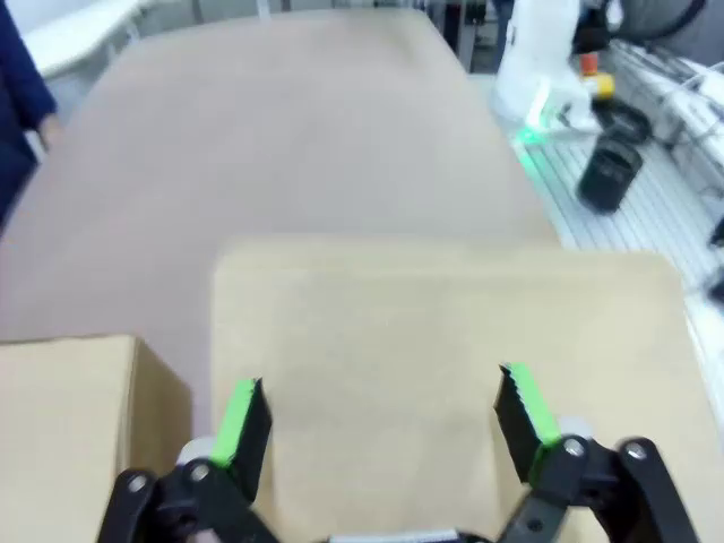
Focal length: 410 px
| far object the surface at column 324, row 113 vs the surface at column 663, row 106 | the surface at column 663, row 106 |
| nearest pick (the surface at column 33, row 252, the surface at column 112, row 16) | the surface at column 33, row 252 |
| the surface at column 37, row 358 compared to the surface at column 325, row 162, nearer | the surface at column 37, row 358 |
